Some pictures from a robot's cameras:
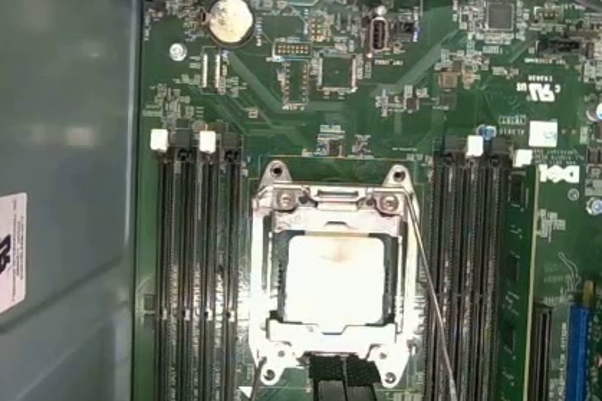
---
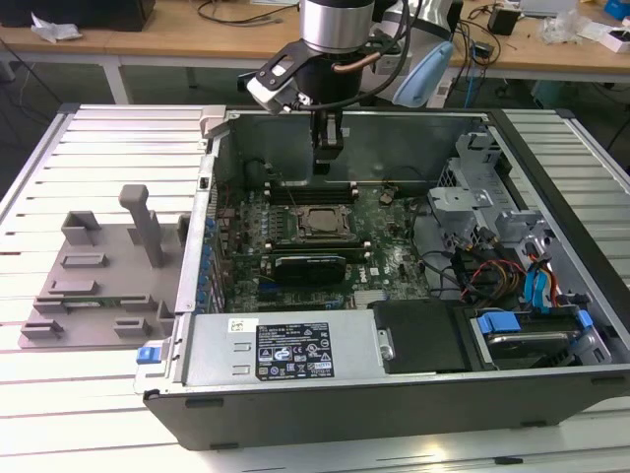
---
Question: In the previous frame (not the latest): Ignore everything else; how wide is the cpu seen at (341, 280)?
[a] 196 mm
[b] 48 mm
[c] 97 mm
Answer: b

